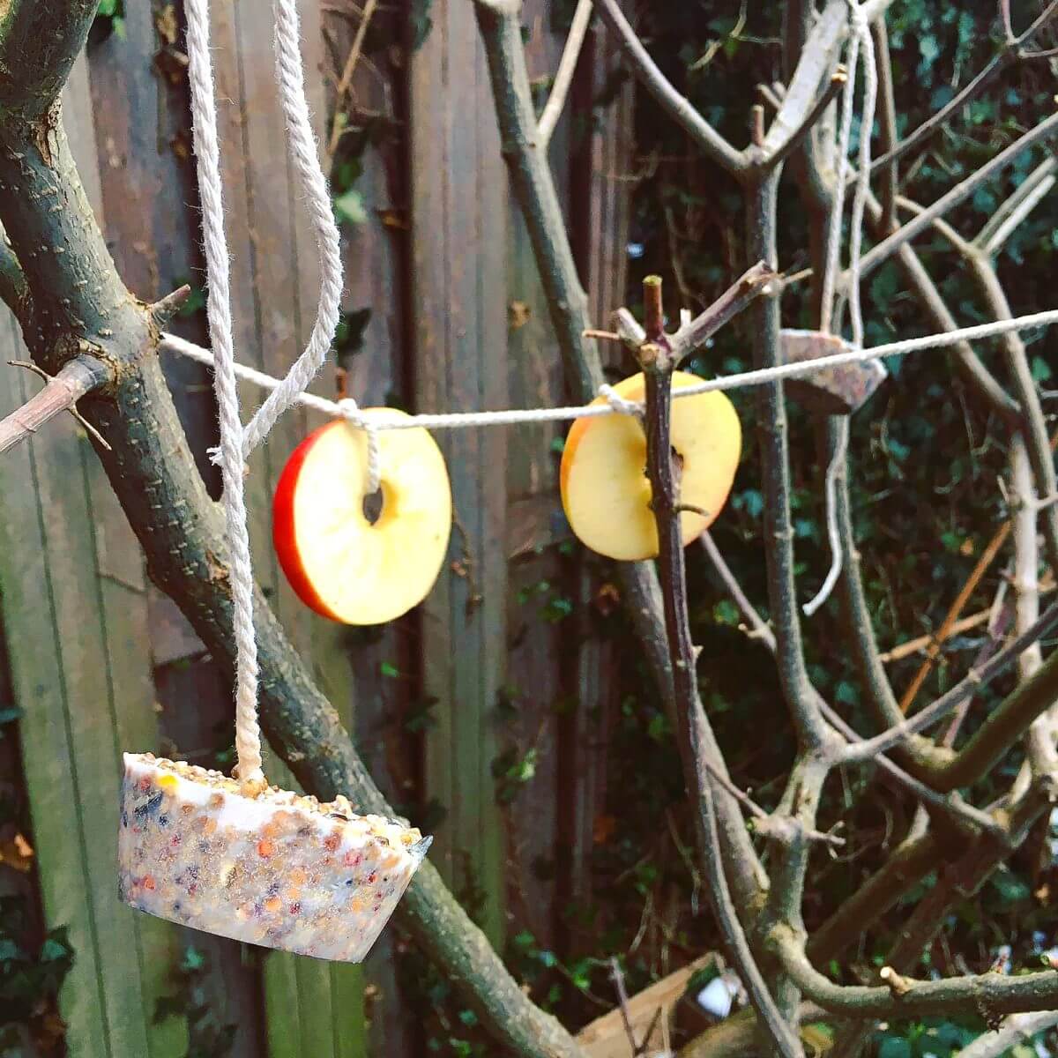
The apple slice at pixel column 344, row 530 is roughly 7.0 centimeters across.
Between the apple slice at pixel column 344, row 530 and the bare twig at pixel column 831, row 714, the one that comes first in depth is the apple slice.
